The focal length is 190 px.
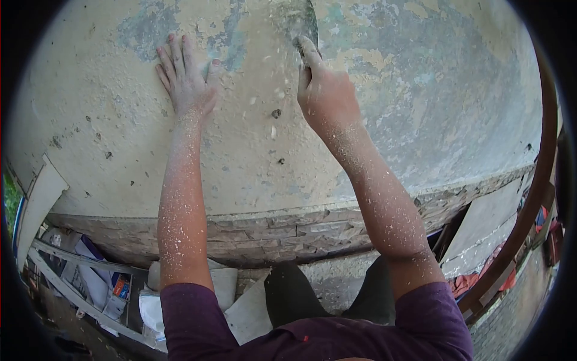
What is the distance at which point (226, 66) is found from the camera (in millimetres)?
250

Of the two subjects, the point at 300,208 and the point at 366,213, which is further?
the point at 300,208

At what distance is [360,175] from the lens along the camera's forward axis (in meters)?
0.20

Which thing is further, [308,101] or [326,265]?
[326,265]

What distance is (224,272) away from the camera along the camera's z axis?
0.87m

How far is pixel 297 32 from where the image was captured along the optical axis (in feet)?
0.63

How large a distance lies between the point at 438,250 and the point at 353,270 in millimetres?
1062

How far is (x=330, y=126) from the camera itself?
19.5 cm

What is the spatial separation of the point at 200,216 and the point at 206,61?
250 mm

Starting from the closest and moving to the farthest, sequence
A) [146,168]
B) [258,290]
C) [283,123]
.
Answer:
[283,123], [146,168], [258,290]

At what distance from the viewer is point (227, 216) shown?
0.61 m

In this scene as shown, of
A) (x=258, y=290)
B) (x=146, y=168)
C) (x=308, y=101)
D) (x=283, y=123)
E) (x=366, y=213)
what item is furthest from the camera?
(x=258, y=290)

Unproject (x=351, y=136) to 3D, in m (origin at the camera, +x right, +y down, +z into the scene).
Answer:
(0.069, -0.049, 0.192)

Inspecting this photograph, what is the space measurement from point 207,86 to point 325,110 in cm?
19.2

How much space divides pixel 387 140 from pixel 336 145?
301mm

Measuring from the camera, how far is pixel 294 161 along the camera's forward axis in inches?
17.70

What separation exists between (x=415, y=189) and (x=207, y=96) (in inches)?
29.61

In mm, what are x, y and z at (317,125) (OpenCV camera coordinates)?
(33, -64, 203)

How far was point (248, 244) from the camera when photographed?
2.599ft

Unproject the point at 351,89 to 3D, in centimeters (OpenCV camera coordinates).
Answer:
(7.5, -11.0, 19.3)

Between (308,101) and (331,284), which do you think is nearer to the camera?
(308,101)

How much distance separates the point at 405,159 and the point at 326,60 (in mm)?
386

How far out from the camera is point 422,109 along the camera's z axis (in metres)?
0.34
